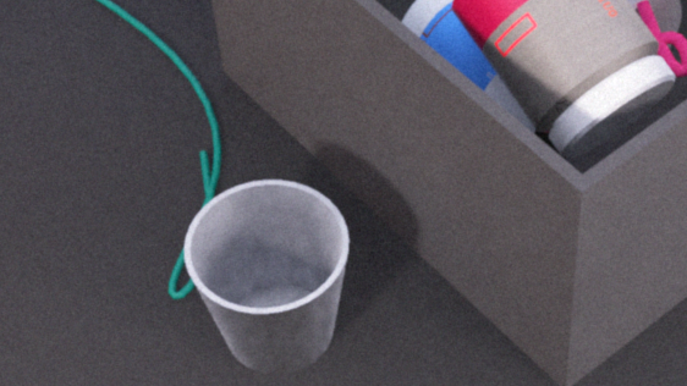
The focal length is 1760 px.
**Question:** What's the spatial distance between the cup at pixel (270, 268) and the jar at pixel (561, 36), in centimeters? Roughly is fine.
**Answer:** 22

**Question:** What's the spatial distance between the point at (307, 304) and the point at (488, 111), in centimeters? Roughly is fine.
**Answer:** 14

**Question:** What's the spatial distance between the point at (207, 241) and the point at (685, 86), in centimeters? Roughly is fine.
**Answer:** 31

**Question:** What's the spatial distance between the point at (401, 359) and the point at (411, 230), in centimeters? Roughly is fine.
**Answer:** 8

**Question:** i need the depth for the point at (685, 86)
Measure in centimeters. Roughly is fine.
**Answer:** 104

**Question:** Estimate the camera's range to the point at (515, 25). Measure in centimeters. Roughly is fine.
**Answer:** 86

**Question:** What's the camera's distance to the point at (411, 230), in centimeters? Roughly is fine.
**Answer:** 97

